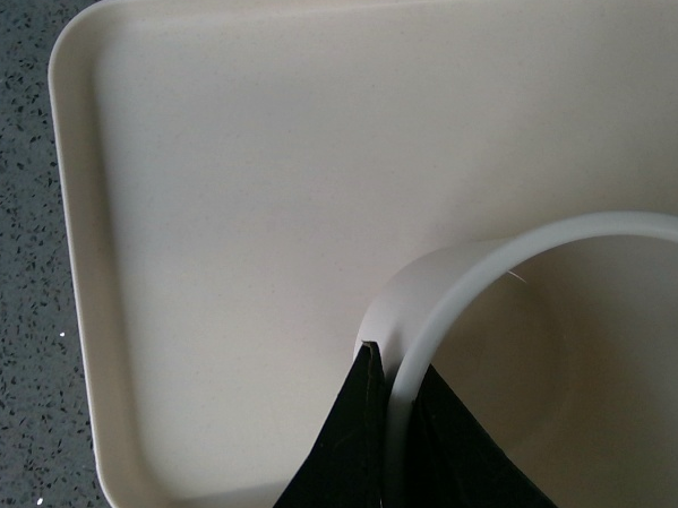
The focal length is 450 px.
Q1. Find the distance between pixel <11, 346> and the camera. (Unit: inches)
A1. About 7.1 in

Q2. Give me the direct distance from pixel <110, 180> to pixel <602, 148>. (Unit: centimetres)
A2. About 21.7 cm

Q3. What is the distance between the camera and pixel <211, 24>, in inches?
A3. About 7.8 in

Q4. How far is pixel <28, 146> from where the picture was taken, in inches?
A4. About 7.4 in

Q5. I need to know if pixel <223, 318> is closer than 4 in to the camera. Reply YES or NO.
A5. NO

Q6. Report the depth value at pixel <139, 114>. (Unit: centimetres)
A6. About 19.2 cm

